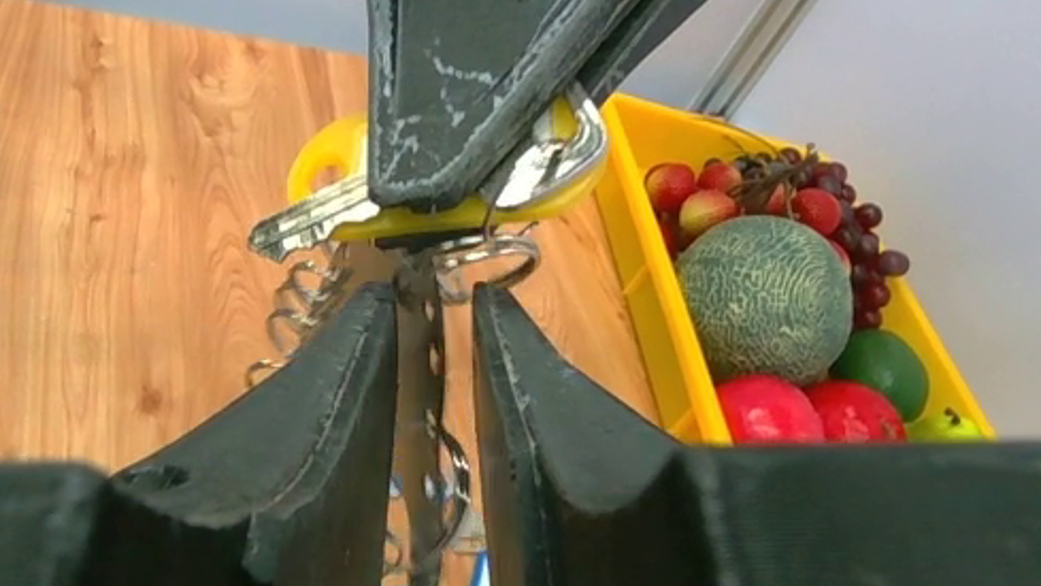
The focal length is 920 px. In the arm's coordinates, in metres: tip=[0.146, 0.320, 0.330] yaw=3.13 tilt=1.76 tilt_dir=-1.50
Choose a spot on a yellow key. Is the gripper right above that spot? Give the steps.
Yellow key: pixel (456, 212)
Going straight down, the gripper lands at: (407, 309)
Error right in the picture ≈ -0.003 m
Error up in the picture ≈ -0.007 m, ignoring height (the point only appears above the landing spot because of the viewpoint)
Picture right, in the arm's axes = (cos(yaw), sin(yaw)) = (cos(3.13), sin(3.13)) = (-1.000, 0.012)
Picture up, in the arm's axes = (-sin(yaw), cos(yaw)) = (-0.012, -1.000)
Move = error right · picture right + error up · picture up = -0.003 · (-1.000, 0.012) + (-0.007) · (-0.012, -1.000) = (0.003, 0.007) m
New position = tip + move = (0.146, 0.320) + (0.003, 0.007) = (0.149, 0.327) m
Distance to move = √(0.003² + 0.007²) = 0.008 m
Lined up (within 0.02 m)? 0.008 < 0.02, so yes
